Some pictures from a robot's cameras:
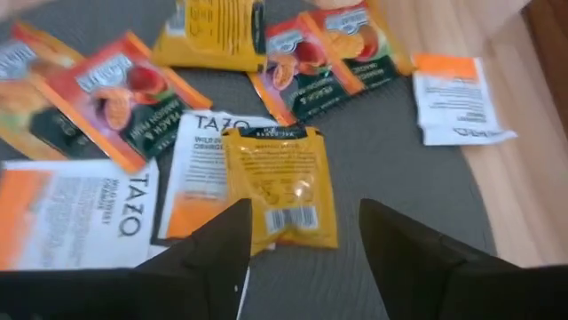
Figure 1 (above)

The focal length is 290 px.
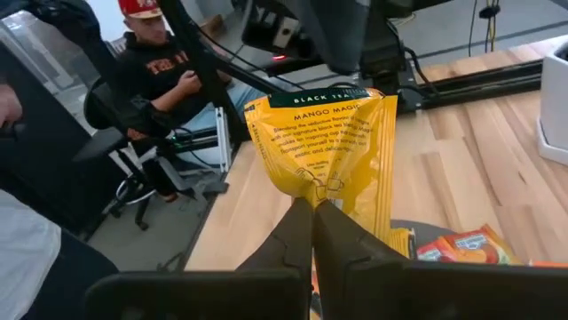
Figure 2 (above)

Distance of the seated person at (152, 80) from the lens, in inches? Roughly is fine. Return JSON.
{"answer_in": 54}
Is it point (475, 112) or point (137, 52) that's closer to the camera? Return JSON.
{"answer": "point (475, 112)"}
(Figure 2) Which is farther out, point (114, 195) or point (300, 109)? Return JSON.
{"answer": "point (114, 195)"}
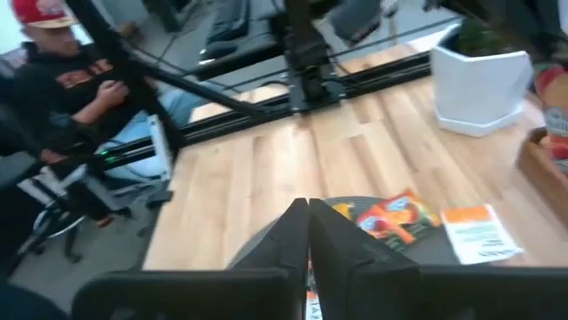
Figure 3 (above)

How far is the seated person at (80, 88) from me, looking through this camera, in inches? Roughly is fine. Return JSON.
{"answer_in": 50}
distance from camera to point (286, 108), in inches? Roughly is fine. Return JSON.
{"answer_in": 26}
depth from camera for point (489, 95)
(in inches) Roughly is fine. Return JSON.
{"answer_in": 16}
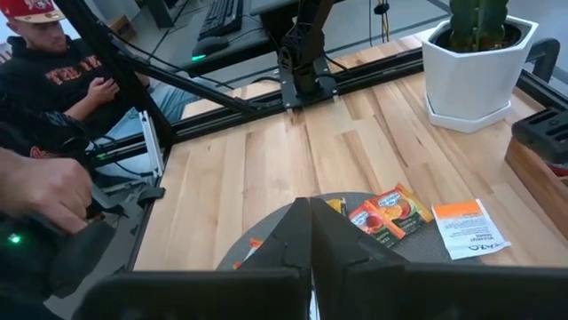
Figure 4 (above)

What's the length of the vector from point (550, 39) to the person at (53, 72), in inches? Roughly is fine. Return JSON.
{"answer_in": 63}
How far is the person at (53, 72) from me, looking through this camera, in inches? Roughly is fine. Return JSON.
{"answer_in": 47}
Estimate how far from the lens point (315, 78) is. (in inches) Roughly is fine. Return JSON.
{"answer_in": 25}
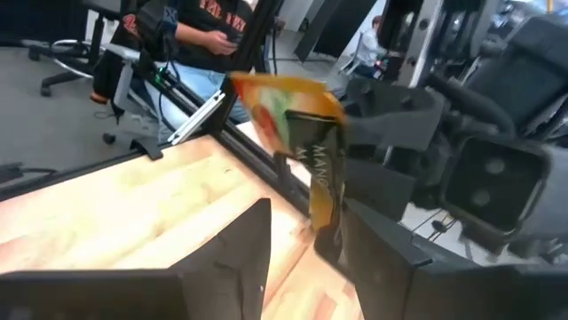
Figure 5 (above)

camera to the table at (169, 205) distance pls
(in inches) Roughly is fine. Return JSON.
{"answer_in": 18}
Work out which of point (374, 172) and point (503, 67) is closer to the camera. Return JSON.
{"answer": "point (374, 172)"}
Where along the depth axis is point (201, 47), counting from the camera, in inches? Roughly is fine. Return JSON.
{"answer_in": 52}
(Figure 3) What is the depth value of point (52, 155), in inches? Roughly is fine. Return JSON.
{"answer_in": 49}
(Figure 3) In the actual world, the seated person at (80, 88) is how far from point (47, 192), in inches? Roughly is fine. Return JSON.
{"answer_in": 36}
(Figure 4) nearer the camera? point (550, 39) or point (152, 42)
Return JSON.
{"answer": "point (550, 39)"}
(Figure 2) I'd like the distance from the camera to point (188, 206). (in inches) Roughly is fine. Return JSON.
{"answer_in": 74}
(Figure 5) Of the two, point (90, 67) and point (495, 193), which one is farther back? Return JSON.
{"answer": "point (90, 67)"}
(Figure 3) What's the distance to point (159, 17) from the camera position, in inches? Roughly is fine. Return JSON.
{"answer_in": 191}
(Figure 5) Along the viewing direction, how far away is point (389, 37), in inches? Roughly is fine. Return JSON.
{"answer_in": 7}
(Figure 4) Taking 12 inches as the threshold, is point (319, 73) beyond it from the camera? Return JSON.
{"answer": true}
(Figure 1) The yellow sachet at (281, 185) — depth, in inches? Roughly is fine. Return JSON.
{"answer_in": 6}
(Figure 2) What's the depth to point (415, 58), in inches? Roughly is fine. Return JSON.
{"answer_in": 22}
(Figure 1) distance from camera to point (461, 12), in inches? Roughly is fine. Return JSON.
{"answer_in": 10}
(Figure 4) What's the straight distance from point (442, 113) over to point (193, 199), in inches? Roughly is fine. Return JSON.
{"answer_in": 19}
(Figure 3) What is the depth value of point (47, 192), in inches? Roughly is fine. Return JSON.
{"answer_in": 70}
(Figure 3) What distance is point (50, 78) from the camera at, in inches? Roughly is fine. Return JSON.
{"answer_in": 47}
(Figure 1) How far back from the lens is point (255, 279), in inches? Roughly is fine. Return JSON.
{"answer_in": 6}
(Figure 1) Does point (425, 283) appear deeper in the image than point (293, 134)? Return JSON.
{"answer": false}
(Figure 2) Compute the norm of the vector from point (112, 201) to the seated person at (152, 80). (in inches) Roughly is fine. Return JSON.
{"answer_in": 47}
